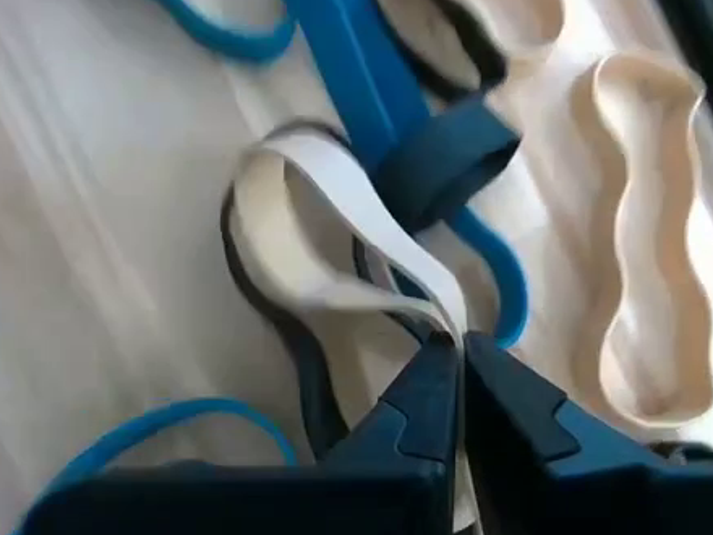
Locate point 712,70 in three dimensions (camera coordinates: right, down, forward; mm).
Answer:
(149, -83, 204)

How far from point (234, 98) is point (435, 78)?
0.212 ft

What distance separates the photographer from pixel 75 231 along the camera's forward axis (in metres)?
0.154

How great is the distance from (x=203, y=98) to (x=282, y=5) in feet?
0.137

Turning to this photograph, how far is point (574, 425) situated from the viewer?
6.4cm

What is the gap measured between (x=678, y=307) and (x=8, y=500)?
0.212 metres

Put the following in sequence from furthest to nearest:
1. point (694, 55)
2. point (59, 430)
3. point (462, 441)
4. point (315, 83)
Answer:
point (694, 55) → point (315, 83) → point (59, 430) → point (462, 441)

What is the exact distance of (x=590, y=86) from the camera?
185 mm

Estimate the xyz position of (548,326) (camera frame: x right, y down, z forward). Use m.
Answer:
(0.067, 0.021, 0.178)

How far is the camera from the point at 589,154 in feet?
0.616

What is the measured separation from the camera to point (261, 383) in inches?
6.17

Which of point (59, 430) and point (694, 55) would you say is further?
point (694, 55)

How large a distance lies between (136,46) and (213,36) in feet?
0.075

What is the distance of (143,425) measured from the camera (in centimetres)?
13.8

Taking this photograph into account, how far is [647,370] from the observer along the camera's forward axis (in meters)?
0.179

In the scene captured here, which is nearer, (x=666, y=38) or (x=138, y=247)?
(x=138, y=247)

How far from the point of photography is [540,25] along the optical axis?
18.5 cm
